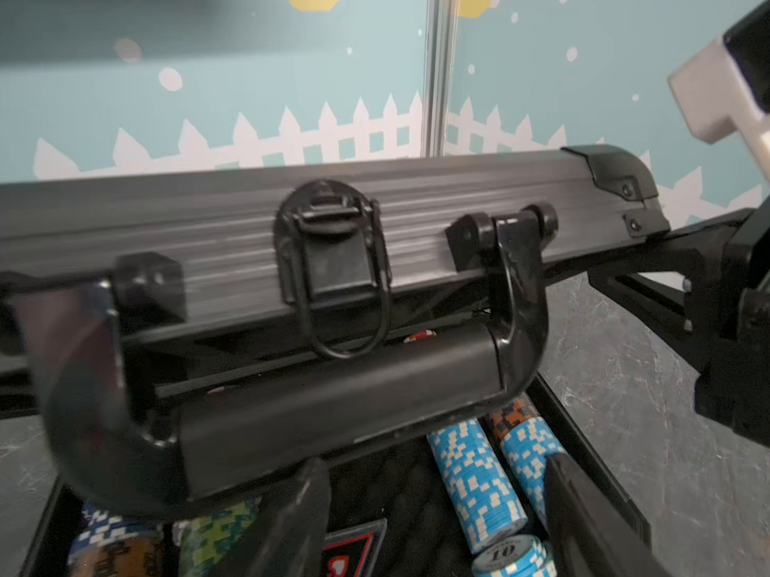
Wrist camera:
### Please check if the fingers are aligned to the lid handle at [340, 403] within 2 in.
yes

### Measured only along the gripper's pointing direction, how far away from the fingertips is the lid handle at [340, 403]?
about 0.9 cm

